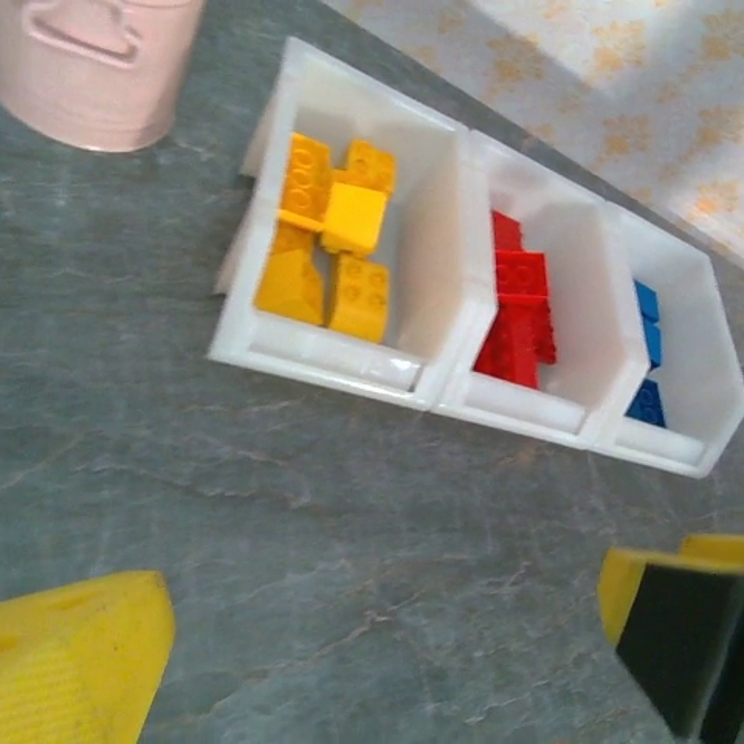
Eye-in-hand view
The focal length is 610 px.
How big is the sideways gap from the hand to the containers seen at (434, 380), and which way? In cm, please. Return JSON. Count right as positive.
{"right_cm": -1.7}
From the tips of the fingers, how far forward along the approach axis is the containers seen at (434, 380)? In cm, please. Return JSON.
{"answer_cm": 22.7}
